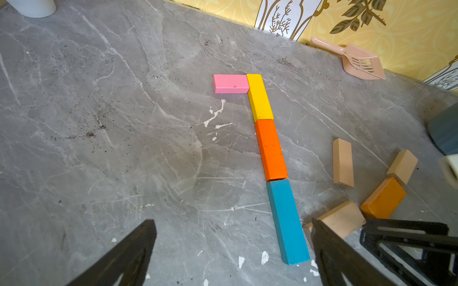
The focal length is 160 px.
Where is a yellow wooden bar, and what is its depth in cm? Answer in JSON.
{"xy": [261, 109], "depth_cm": 26.6}
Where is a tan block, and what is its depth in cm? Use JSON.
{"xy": [342, 160], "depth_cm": 26.1}
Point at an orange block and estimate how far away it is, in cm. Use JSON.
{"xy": [275, 172], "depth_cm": 22.7}
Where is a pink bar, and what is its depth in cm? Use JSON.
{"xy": [228, 84], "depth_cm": 27.2}
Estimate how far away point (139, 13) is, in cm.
31.7
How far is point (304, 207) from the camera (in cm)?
22.8
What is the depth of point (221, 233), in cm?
19.2
